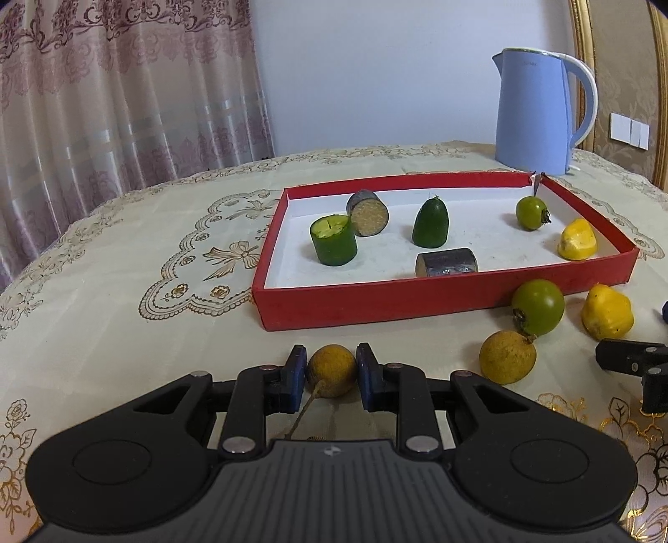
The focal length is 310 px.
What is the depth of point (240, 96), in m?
1.115
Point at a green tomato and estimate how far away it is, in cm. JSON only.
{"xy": [531, 213], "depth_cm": 25.5}
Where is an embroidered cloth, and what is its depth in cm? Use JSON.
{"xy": [125, 301], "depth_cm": 24.3}
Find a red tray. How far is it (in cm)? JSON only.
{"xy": [376, 298], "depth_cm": 17.8}
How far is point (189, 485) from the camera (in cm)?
4.5
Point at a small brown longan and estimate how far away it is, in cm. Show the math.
Location: (332, 369)
Endpoints: (330, 344), (334, 398)
Apparent size = sqrt((334 - 330)**2 + (398 - 344)**2) = 54 px
Physical size ~ 2.5 cm
Depth = focal length * physical size / apparent size = 310 * 2.5 / 54 = 14.4 cm
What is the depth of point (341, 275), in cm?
23.9
